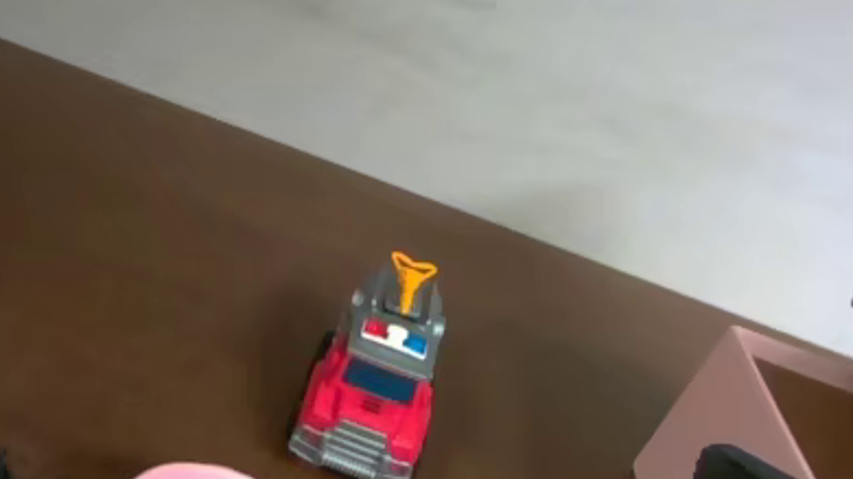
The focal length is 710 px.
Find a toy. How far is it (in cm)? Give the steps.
Location: (368, 399)
Opposite edges: (345, 473), (417, 263)
Size in the image = sqrt((417 - 345)**2 + (473 - 263)**2) = 222 px
Physical size ~ 10.7 cm
Depth = focal length * physical size / size in the image = 710 * 10.7 / 222 = 34.2 cm
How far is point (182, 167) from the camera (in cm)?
54.3
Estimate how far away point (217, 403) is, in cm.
34.4
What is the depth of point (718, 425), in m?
0.335
